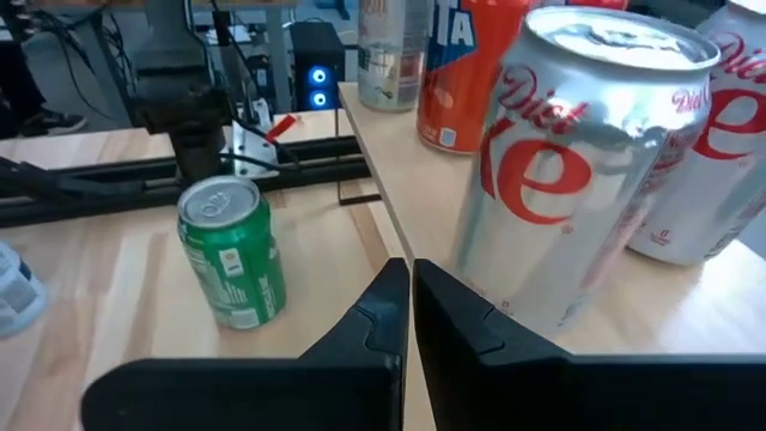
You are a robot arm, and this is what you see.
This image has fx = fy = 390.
Across, is the green can bigger than 5.1 in?
No
Estimate depth: the green can. Tell me briefly.
Approximately 10.3 in.
What does the green can measure lengthwise? Answer in a sentence.
It measures roughly 4.9 in.
